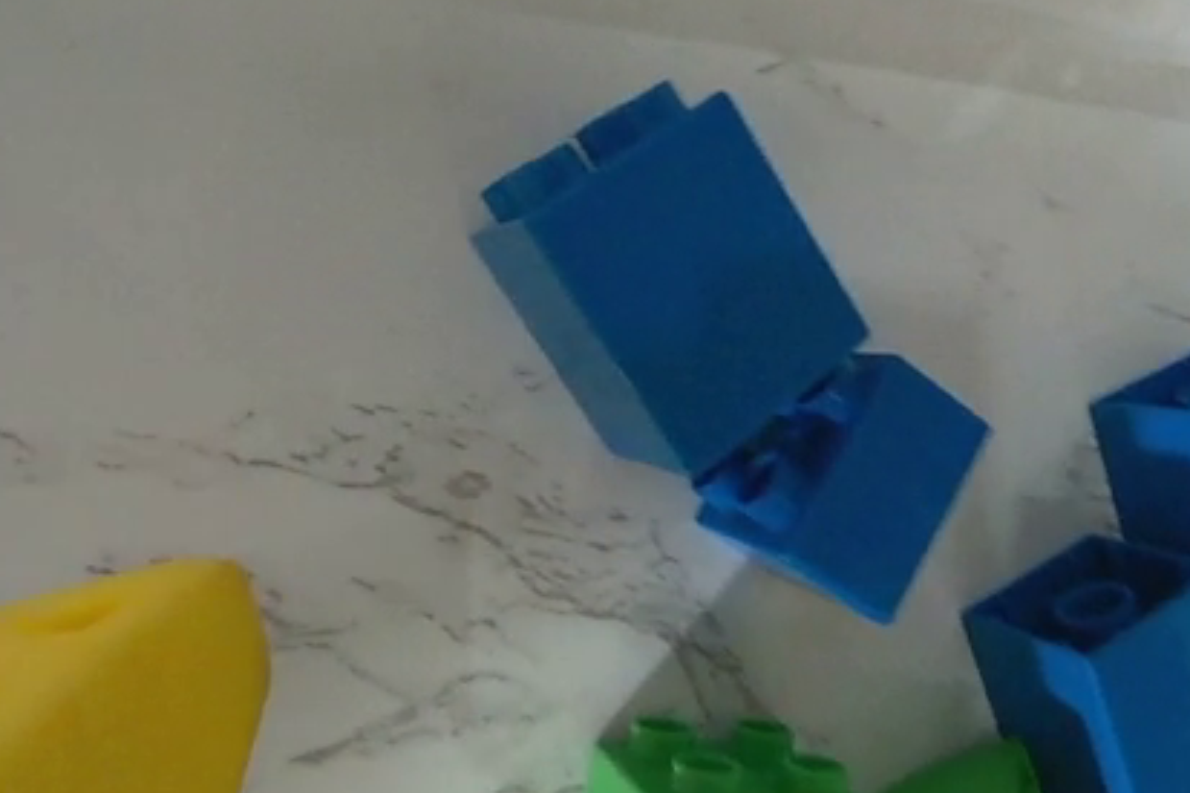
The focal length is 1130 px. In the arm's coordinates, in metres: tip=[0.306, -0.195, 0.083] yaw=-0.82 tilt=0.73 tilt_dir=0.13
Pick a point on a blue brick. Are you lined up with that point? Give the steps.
Blue brick: at (1105, 653)
Going straight down, the gripper lands at: (515, 503)
Offset right in the picture ~ 0.079 m
Offset up in the picture ~ -0.022 m
Picture right, in the arm's axes = (cos(yaw), sin(yaw)) = (cos(-0.82), sin(-0.82)) = (0.682, -0.731)
Picture up, in the arm's axes = (-sin(yaw), cos(yaw)) = (0.731, 0.682)
Move = offset right * picture right + offset up * picture up = 0.079 * (0.682, -0.731) + (-0.022) * (0.731, 0.682) = (0.038, -0.073) m
Goal = tip + move = (0.306, -0.195) + (0.038, -0.073) = (0.344, -0.268) m
Length of the move = sqrt(0.038**2 + (-0.073)**2) = 0.082 m
Lined up (within 0.02 m)? 0.082 >= 0.02, so no
